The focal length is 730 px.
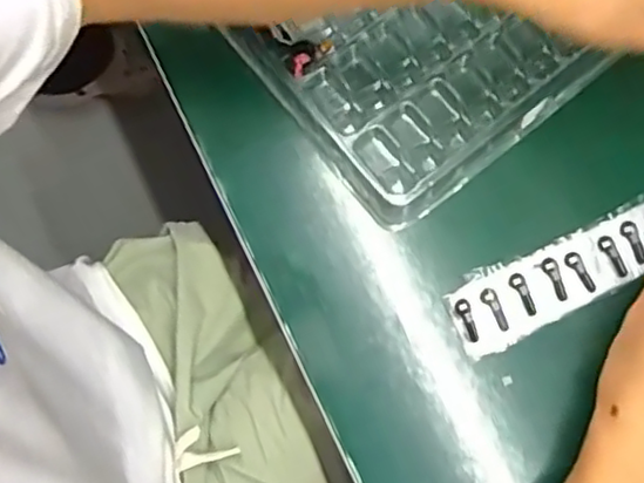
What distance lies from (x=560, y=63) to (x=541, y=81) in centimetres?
1.7

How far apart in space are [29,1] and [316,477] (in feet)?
1.258

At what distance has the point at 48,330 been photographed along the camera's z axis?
1.371 feet

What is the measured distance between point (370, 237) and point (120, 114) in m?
0.913

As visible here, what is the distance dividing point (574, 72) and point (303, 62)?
0.562ft

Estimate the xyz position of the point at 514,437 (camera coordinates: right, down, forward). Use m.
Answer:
(0.115, 0.117, 0.430)

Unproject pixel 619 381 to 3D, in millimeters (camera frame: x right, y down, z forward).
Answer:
(161, 76, 386)

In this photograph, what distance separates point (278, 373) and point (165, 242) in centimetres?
15.1

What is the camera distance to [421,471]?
1.406ft

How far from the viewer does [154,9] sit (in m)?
0.408

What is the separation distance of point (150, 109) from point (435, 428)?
3.161ft

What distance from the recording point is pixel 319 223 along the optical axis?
1.506 feet

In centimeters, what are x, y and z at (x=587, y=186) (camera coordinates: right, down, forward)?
(21.2, -4.4, 57.5)

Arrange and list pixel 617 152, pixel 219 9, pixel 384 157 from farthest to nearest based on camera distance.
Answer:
pixel 617 152 → pixel 384 157 → pixel 219 9

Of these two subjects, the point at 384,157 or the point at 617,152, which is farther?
the point at 617,152

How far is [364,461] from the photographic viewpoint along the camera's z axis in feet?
1.428

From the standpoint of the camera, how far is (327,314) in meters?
0.448

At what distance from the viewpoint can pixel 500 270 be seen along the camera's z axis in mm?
444

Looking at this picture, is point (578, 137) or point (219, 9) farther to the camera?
point (578, 137)

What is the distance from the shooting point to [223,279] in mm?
610

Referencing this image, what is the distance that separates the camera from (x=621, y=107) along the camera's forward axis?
0.559m

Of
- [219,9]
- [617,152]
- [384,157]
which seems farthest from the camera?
[617,152]
